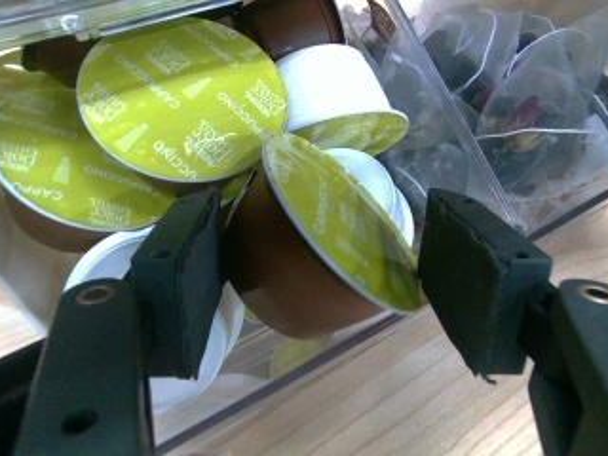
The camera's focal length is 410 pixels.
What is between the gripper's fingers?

A brown capsule with a green lid is between the gripper's fingers.

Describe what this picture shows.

A black gripper reaches into a clear container of brown and white drink capsules with green lids, next to see-through tea bags, on a light wooden surface.

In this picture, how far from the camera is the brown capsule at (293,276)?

8.0 centimeters.

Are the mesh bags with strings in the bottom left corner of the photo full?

The mesh bags with strings are at the upper right, not the bottom left, and they have dark contents inside.

